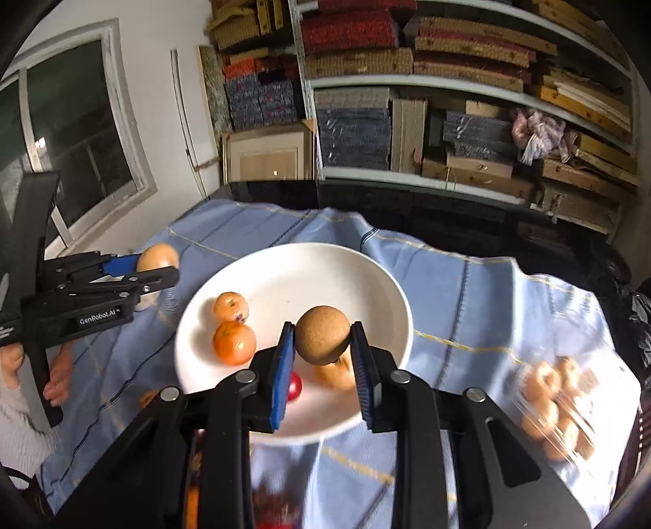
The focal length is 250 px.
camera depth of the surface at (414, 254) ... 360 millimeters.
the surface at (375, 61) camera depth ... 831 millimeters.
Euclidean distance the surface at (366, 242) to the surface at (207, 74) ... 1598 millimeters.
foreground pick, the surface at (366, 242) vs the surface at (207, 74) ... The surface at (366, 242).
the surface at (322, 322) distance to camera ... 108 millimeters.
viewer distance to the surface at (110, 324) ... 111 millimeters.
